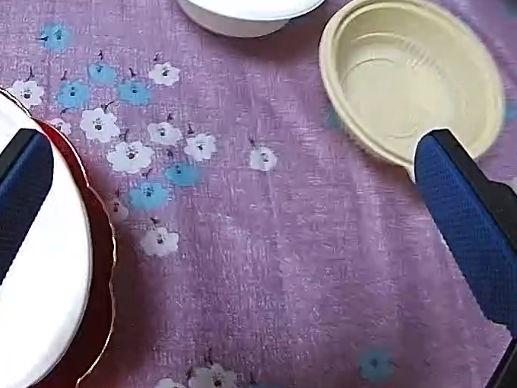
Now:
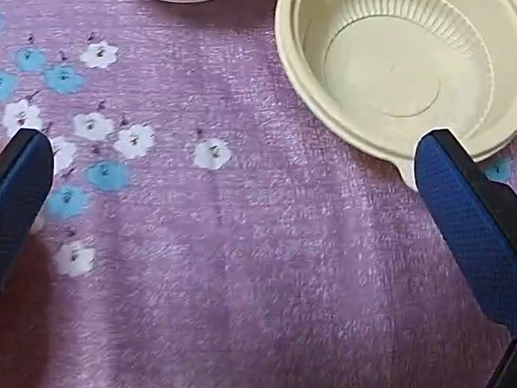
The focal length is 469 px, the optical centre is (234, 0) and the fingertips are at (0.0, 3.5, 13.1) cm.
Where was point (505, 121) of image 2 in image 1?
[475, 146]
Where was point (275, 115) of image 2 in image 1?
[307, 131]
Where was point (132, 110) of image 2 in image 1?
[196, 122]
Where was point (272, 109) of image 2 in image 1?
[305, 127]
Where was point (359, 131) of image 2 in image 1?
[383, 143]
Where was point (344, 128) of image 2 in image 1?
[372, 141]
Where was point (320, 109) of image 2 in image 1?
[356, 126]
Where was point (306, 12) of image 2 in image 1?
[338, 53]
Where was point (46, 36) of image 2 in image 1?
[115, 54]
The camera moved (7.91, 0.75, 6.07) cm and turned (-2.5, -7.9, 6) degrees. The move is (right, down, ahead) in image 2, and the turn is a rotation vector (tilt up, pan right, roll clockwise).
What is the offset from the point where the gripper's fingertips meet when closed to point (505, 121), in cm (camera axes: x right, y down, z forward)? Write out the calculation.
In image 1: (475, 146)
Lens distortion: too large to triangulate
Depth ≈ 19.1 cm
Right of the camera ≈ 12.9 cm
Down from the camera ≈ 5.8 cm
Offset = (right, down, depth) - fingertips = (12.9, 5.8, 19.1) - (0.0, 3.5, 13.1) = (12.9, 2.3, 6.0) cm
Between the fingers? no
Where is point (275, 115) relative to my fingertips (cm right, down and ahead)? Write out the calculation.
In image 1: (307, 131)
Lens distortion: small
With the camera's turn undone = (307, 131) rotated by (2.5, 7.9, -6) degrees = (387, 101)
Shift in x = 387 - 275 = 112 px
Pixels from centre = 387 - 234 = 153 px
Depth = (focal length × move right - pixels from centre × move ahead) / shift = (469 × 7.91 - 153 × 6.07) / 112 = (3709.79 - 928.71) / 112 = 2781.08 / 112 = 24.8 cm
Right of the camera = (x - centre x) × depth / focal length = (275 - 234) × 24.8 / 469 = 2.2 cm
Down from the camera = (y - centre y) × depth / focal length = (115 - 0) × 24.8 / 469 = 6.1 cm
Offset = (right, down, depth) - fingertips = (2.2, 6.1, 24.8) - (0.0, 3.5, 13.1) = (2.2, 2.6, 11.7) cm
Between the fingers? no
